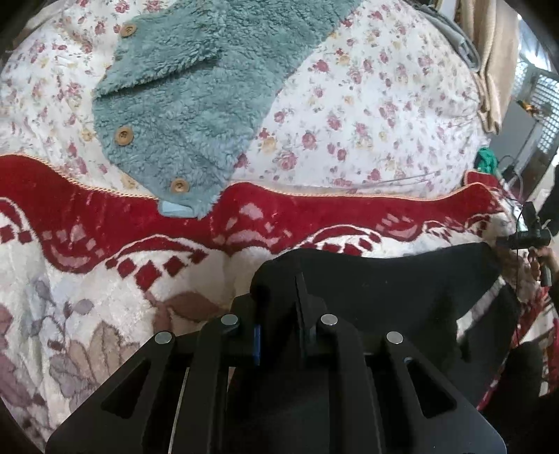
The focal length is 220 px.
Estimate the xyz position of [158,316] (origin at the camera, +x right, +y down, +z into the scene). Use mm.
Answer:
(-107, 79, 162)

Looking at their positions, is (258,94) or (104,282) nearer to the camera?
(104,282)

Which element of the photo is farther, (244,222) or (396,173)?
(396,173)

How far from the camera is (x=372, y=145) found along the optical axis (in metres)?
0.359

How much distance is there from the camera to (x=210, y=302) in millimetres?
183

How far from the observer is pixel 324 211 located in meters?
0.328

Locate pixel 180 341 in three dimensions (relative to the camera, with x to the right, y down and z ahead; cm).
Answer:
(-3.8, 4.4, 7.0)

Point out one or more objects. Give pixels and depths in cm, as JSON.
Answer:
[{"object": "red-and-cream plush blanket", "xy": [104, 279], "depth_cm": 17.2}]

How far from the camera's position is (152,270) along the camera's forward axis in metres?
0.192

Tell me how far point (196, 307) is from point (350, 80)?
419mm

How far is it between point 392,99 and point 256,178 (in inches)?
13.67

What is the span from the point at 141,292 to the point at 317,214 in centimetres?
25.7

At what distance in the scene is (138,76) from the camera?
0.187 m

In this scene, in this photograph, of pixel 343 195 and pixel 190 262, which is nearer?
pixel 190 262

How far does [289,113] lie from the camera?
0.968ft

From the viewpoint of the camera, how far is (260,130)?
0.291m

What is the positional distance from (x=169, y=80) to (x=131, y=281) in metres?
0.256

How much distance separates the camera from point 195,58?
0.203 meters
